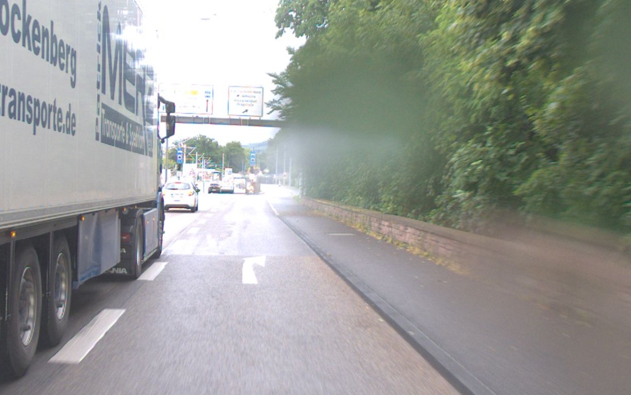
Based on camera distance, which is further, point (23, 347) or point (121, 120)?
point (121, 120)

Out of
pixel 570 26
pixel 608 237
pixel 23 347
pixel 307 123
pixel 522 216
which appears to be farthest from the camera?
pixel 307 123

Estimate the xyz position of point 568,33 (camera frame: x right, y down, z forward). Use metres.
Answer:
(3.34, -2.07, 12.03)

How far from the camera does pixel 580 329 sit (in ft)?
30.0

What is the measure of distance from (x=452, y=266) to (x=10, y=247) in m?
10.0

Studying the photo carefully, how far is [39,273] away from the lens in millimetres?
7082

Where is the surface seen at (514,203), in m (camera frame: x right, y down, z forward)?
(3.77, 0.10, 17.20)

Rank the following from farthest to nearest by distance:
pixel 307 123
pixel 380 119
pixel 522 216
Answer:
pixel 307 123 > pixel 380 119 > pixel 522 216

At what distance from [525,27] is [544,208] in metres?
5.14

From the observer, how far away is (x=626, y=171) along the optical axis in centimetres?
1112

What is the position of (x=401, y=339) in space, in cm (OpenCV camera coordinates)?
(85, 133, 892)

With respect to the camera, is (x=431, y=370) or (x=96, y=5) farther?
(x=96, y=5)

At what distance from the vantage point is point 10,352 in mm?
6327

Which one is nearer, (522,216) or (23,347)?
(23,347)

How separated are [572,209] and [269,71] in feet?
142

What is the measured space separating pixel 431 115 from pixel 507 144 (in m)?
3.79

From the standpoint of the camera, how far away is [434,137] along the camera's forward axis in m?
19.7

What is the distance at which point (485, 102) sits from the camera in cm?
1674

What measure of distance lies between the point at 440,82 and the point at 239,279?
277 inches

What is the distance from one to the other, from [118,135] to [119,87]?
1.81 ft

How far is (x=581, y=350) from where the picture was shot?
315 inches

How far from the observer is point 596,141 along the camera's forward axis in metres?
11.8

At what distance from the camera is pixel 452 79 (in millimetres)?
18496
